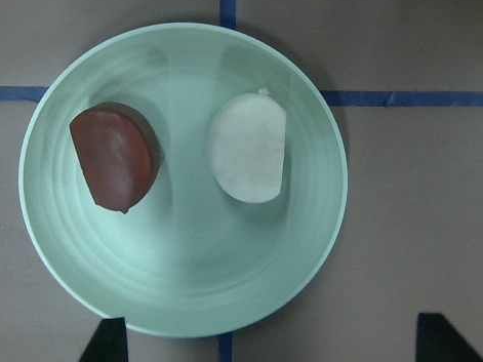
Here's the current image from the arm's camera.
Is the pale green plate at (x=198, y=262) located at the right of the gripper, in this picture? True or false?
Answer: false
Along the line the hand is pointing, how far ahead of the fingertips does the pale green plate lie, in mm? No need to be exact.
Answer: It's 164 mm.
